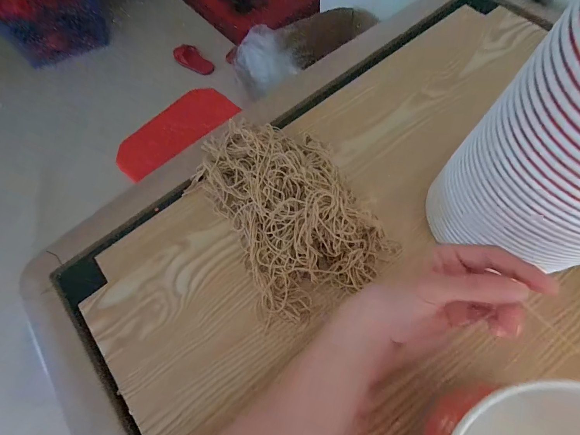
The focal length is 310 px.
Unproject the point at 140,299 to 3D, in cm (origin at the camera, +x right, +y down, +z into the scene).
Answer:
(-17.8, 9.7, 36.7)

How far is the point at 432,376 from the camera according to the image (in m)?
0.32

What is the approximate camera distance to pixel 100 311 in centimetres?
36.6

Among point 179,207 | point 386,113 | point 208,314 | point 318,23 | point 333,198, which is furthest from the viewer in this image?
point 318,23

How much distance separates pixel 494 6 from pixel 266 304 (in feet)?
2.03

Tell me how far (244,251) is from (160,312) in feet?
0.39

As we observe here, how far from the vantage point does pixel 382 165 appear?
42.5 centimetres

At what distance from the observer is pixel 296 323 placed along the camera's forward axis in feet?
1.12

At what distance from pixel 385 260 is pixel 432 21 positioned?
43.1 cm

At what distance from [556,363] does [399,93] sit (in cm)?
38.9

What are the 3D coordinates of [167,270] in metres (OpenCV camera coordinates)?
(-0.151, 0.065, 0.378)

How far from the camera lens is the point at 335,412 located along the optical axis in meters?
0.25

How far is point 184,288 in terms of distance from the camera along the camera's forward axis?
14.46 inches

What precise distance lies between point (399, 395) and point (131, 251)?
0.35m

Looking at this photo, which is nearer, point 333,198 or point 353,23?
point 333,198

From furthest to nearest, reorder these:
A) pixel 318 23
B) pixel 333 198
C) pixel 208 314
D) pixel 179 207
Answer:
pixel 318 23, pixel 179 207, pixel 208 314, pixel 333 198

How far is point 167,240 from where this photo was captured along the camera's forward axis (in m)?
0.39

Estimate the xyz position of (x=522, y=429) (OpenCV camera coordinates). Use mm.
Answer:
(190, 173, 252)

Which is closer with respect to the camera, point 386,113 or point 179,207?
point 179,207

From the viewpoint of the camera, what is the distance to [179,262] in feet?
1.25

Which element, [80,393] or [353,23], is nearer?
[80,393]

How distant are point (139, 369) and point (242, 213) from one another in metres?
0.21

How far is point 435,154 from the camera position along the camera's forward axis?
424mm
